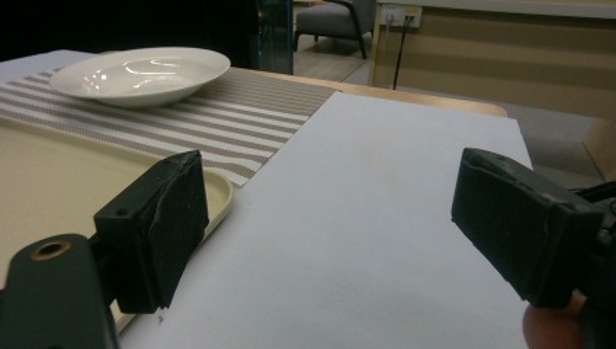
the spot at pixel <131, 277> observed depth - 6.8 centimeters
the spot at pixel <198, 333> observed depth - 15.9 centimeters
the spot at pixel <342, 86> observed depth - 52.5 centimeters
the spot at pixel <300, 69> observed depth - 285.5 centimeters
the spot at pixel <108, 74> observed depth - 43.4 centimeters
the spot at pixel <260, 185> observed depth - 26.1 centimeters
